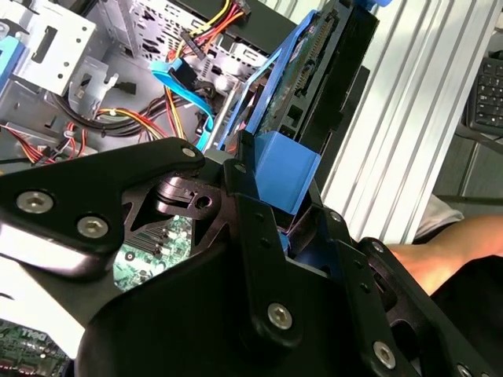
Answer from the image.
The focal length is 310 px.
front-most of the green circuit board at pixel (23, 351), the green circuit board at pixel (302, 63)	the green circuit board at pixel (302, 63)
